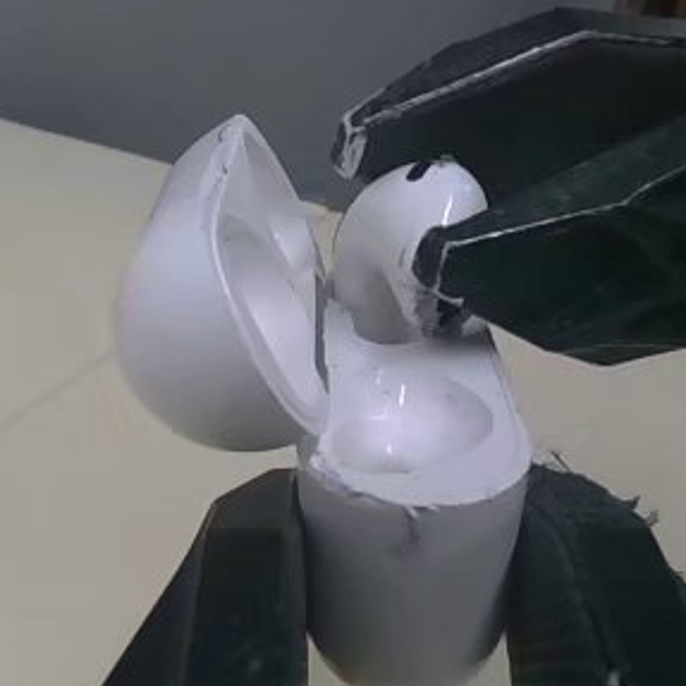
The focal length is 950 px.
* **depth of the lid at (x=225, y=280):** 76 millimeters.
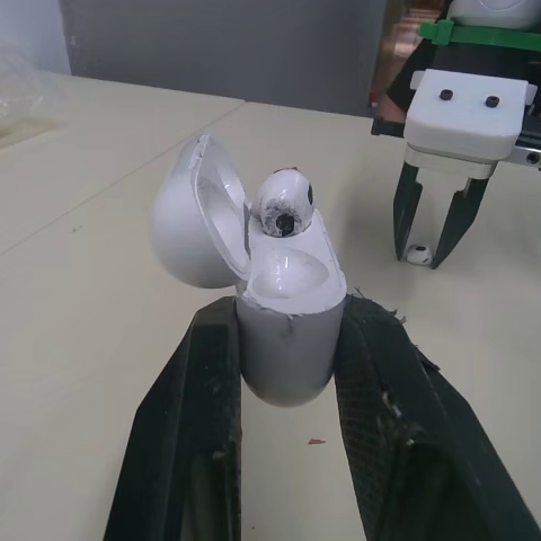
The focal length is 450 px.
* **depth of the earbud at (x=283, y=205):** 87 millimeters.
